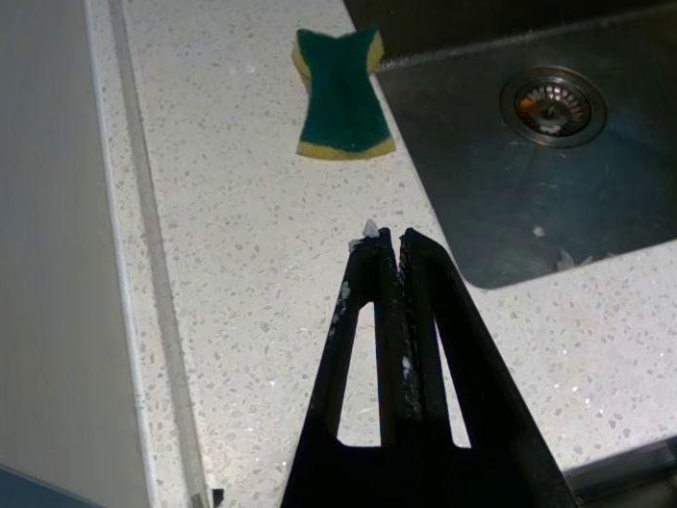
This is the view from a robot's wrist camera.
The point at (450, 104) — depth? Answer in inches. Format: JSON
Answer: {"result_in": 26}
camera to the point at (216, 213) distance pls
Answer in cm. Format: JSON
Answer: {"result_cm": 33}
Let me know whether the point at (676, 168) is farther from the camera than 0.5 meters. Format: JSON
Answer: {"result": true}
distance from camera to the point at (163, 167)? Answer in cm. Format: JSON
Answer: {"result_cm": 34}
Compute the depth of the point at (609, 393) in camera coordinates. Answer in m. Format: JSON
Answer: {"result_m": 0.30}
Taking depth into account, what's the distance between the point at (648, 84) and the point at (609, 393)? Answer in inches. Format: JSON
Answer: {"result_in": 19}
